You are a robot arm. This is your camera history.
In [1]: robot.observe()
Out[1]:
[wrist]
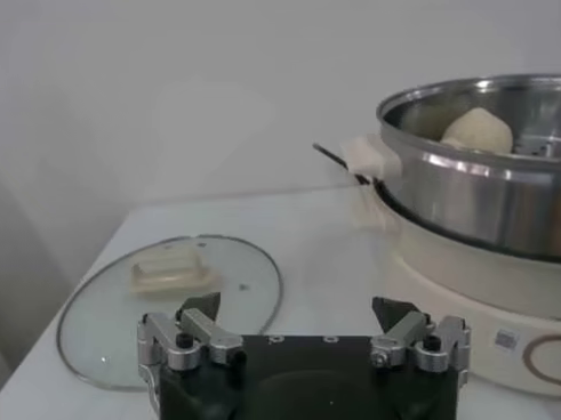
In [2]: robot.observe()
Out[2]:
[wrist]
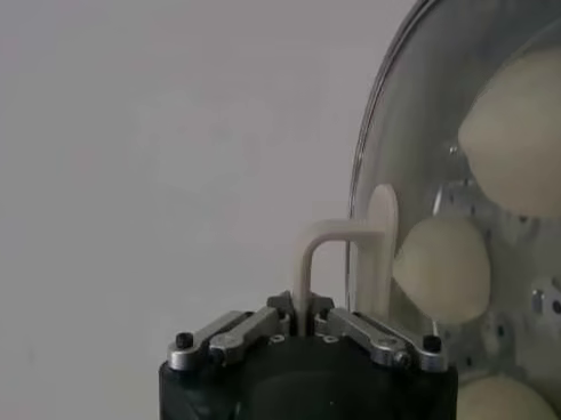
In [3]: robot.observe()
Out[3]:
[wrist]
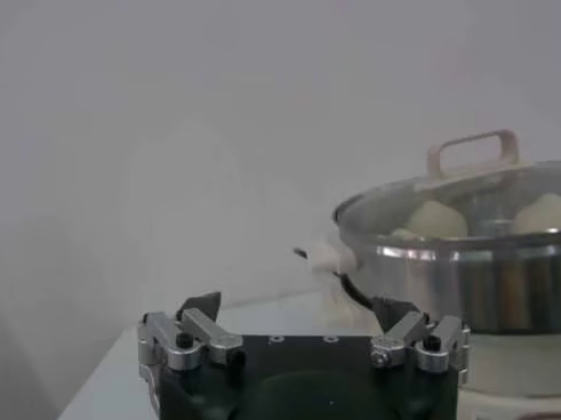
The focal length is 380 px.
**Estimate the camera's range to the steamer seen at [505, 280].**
The steamer seen at [505, 280] sits about 10.0 inches away.

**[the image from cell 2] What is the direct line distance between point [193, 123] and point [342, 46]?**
The distance is about 8.0 inches.

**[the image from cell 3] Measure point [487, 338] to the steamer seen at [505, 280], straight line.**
Estimated: 1.8 inches.

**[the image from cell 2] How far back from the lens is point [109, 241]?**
19.0 inches.

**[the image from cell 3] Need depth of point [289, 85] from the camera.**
It's about 25.7 inches away.

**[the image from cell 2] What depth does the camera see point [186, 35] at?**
16.9 inches, roughly.

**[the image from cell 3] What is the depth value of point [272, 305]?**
Looks like 28.2 inches.

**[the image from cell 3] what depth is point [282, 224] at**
About 28.0 inches.

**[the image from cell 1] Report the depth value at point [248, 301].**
Approximately 18.6 inches.

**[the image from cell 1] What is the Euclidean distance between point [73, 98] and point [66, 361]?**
My estimate is 17.0 inches.

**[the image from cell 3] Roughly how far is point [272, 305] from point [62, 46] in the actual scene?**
They're about 22.9 inches apart.

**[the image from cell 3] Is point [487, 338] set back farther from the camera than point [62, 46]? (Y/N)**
N

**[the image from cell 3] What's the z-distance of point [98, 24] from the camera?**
About 24.2 inches.

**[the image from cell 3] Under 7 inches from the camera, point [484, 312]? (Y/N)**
N

